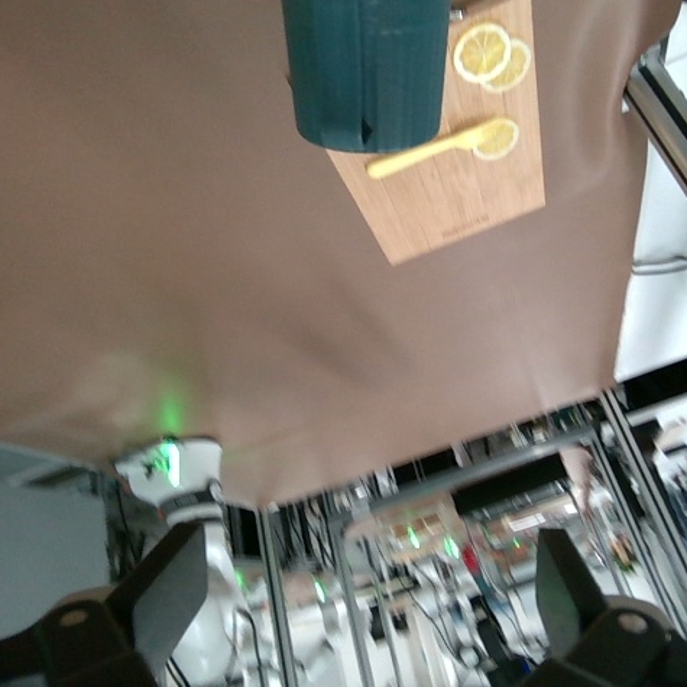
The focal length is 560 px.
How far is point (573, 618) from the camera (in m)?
0.117
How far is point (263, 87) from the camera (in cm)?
53.7
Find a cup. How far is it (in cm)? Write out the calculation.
Position in the image: (365, 64)
Opposite edges: (289, 73), (443, 73)
Span in pixels = 443 - 289 = 154 px
Physical span ≈ 7.0 cm
Depth = focal length · physical span / span in pixels = 560 · 7.0 / 154 = 25.5 cm
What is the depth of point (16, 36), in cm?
44.0
